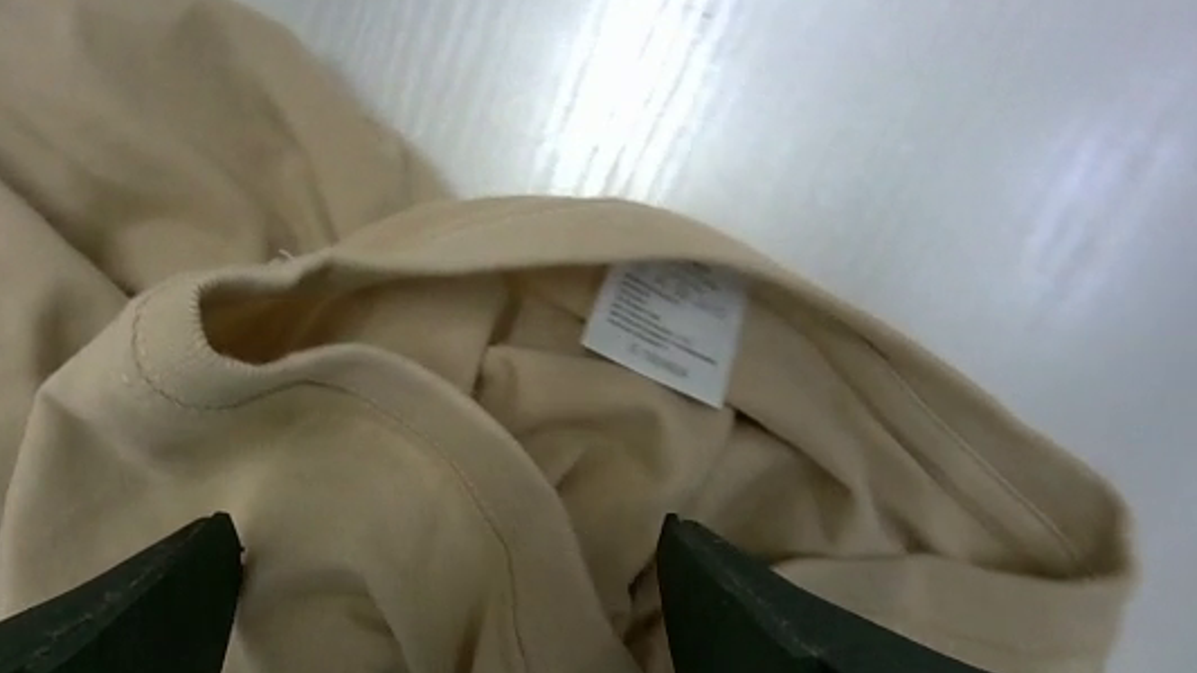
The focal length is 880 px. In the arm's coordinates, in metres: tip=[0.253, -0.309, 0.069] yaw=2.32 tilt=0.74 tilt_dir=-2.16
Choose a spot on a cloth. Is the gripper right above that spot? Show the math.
Cloth: at (104, 280)
Where the gripper would land: (445, 536)
Error right in the image: about -0.064 m
Error up in the image: about 0.043 m
Image right, in the arm's axes = (cos(yaw), sin(yaw)) = (cos(2.32), sin(2.32)) = (-0.681, 0.732)
Image up, in the arm's axes = (-sin(yaw), cos(yaw)) = (-0.732, -0.681)
Move = error right * image right + error up * image up = -0.064 * (-0.681, 0.732) + 0.043 * (-0.732, -0.681) = (0.012, -0.076) m
New position = tip + move = (0.253, -0.309) + (0.012, -0.076) = (0.265, -0.385) m
Distance to move = sqrt(0.012^2 + (-0.076)^2) = 0.077 m
Lined up (within 0.02 m)? 0.077 >= 0.02, so no
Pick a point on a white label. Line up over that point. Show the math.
White label: at (664, 318)
Where the gripper would land: (445, 536)
Error right in the image: about 0.036 m
Error up in the image: about 0.035 m
Image right, in the arm's axes = (cos(yaw), sin(yaw)) = (cos(2.32), sin(2.32)) = (-0.681, 0.732)
Image up, in the arm's axes = (-sin(yaw), cos(yaw)) = (-0.732, -0.681)
Move = error right * image right + error up * image up = 0.036 * (-0.681, 0.732) + 0.035 * (-0.732, -0.681) = (-0.050, 0.003) m
New position = tip + move = (0.253, -0.309) + (-0.050, 0.003) = (0.203, -0.306) m
Distance to move = sqrt((-0.050)^2 + 0.003^2) = 0.050 m
Lined up before moving (within 0.02 m)? 0.050 >= 0.02, so no
